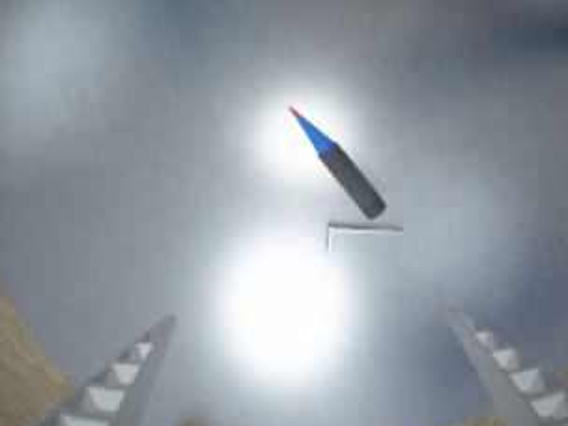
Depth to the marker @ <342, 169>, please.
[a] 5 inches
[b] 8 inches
[b] 8 inches
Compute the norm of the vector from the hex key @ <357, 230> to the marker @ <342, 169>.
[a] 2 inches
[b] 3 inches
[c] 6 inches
[a] 2 inches
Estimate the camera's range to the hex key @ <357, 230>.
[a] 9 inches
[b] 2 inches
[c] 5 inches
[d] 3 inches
[a] 9 inches
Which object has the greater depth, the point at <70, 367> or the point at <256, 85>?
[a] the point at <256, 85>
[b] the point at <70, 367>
[b] the point at <70, 367>
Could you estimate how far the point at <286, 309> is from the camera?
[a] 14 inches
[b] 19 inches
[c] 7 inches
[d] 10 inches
[d] 10 inches
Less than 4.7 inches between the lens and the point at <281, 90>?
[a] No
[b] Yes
[a] No
